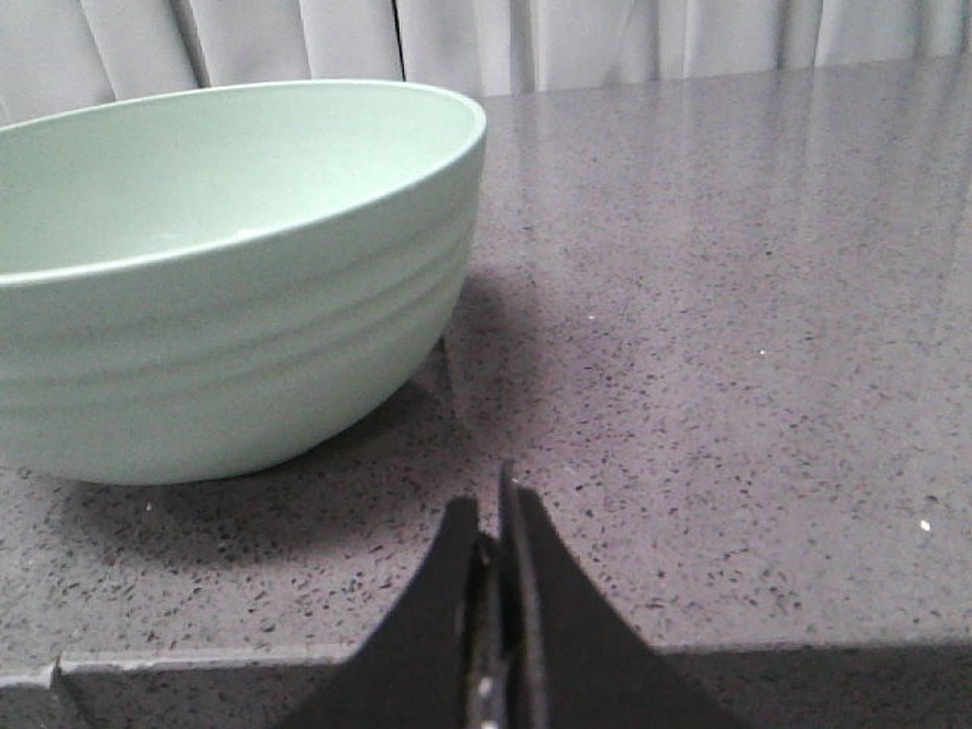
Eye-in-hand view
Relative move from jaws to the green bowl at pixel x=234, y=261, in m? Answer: 0.05 to the left, 0.03 up, 0.05 forward
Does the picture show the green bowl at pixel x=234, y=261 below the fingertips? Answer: no
